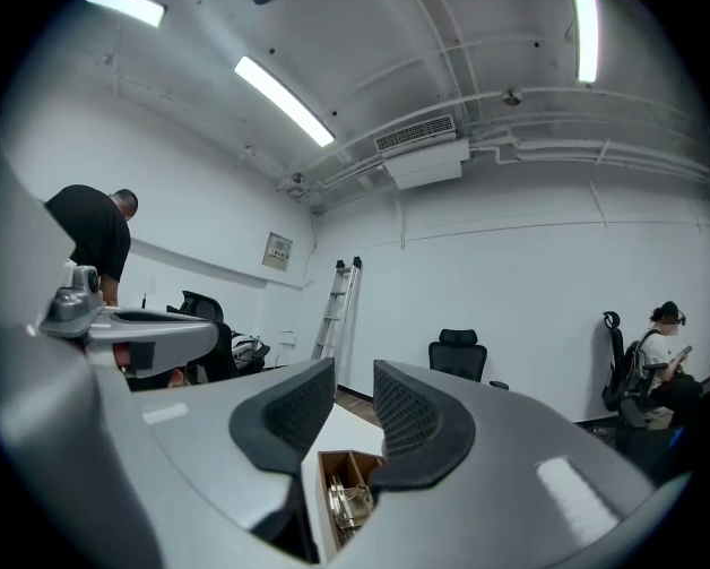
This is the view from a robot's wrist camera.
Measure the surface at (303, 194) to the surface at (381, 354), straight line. 10.61 m.
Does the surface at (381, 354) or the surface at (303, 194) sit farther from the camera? The surface at (303, 194).
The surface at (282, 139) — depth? 6.89 m.
